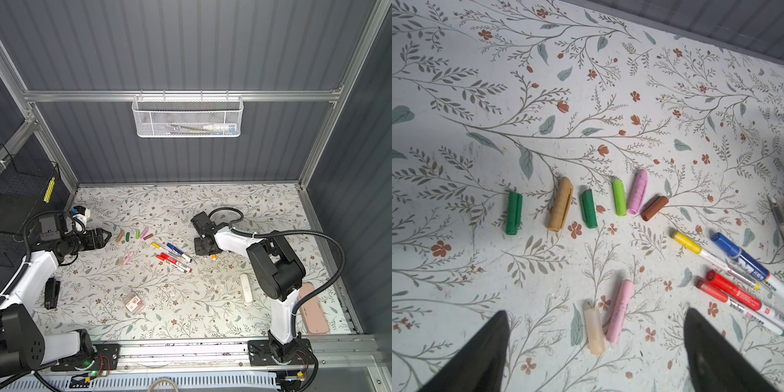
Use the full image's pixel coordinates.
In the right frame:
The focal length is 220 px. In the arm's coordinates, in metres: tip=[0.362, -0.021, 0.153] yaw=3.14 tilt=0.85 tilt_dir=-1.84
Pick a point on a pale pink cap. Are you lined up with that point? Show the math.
Pale pink cap: at (620, 311)
Where the gripper would land if lowered straight down: (551, 299)
Error right in the picture ≈ 0.069 m
Error up in the picture ≈ -0.011 m
Picture right, in the arm's axes = (cos(yaw), sin(yaw)) = (cos(3.14), sin(3.14)) = (-1.000, 0.002)
Picture up, in the arm's axes = (-sin(yaw), cos(yaw)) = (-0.002, -1.000)
Move = error right * picture right + error up * picture up = 0.069 * (-1.000, 0.002) + (-0.011) * (-0.002, -1.000) = (-0.069, 0.011) m
Goal = tip + move = (0.362, -0.021) + (-0.069, 0.011) = (0.293, -0.010) m
Distance to move = sqrt((-0.069)^2 + 0.011^2) = 0.070 m
Lined up (within 0.02 m)? 0.070 >= 0.02, so no
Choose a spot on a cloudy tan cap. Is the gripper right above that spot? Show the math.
Cloudy tan cap: at (594, 330)
Where the gripper would land if lowered straight down: (551, 299)
Error right in the picture ≈ 0.042 m
Error up in the picture ≈ -0.027 m
Picture right, in the arm's axes = (cos(yaw), sin(yaw)) = (cos(3.14), sin(3.14)) = (-1.000, 0.002)
Picture up, in the arm's axes = (-sin(yaw), cos(yaw)) = (-0.002, -1.000)
Move = error right * picture right + error up * picture up = 0.042 * (-1.000, 0.002) + (-0.027) * (-0.002, -1.000) = (-0.042, 0.027) m
Goal = tip + move = (0.362, -0.021) + (-0.042, 0.027) = (0.320, 0.006) m
Distance to move = sqrt((-0.042)^2 + 0.027^2) = 0.050 m
Lined up (within 0.02 m)? 0.050 >= 0.02, so no
